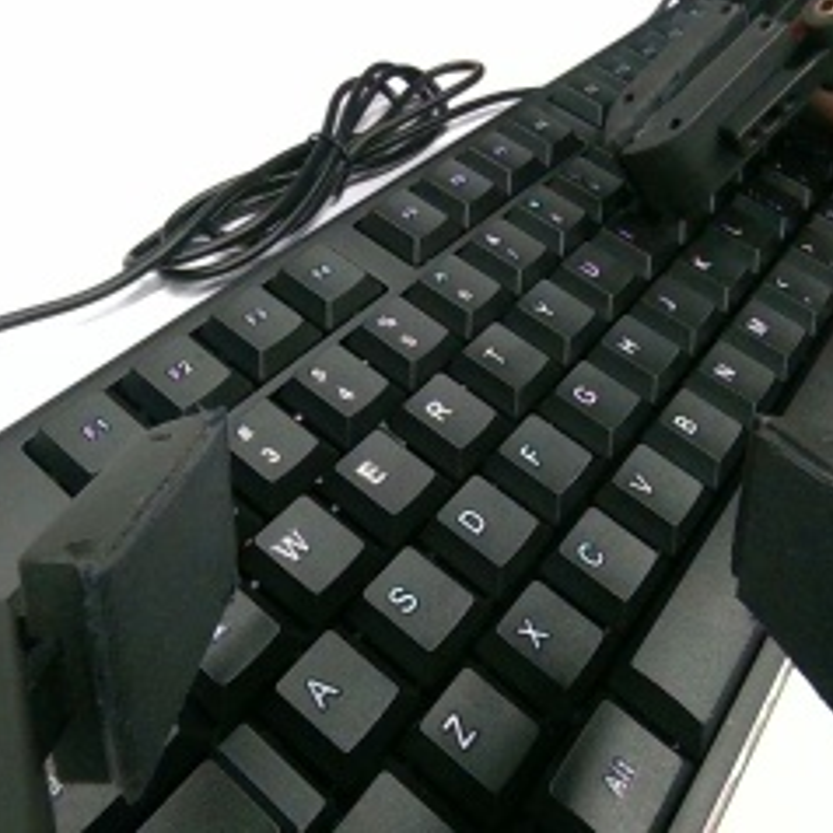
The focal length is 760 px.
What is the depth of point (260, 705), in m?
0.111
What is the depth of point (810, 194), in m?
0.209
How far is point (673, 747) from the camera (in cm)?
11.8
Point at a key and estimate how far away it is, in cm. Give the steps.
Position in the image: (449, 432)
Edges: (417, 397), (484, 453)
Size in the image = √((484 - 417)² + (453 - 397)²) = 87 px
Physical size ≈ 1.6 cm
Distance from the camera = focal length · physical size / size in the image = 760 · 1.6 / 87 = 14.0 cm
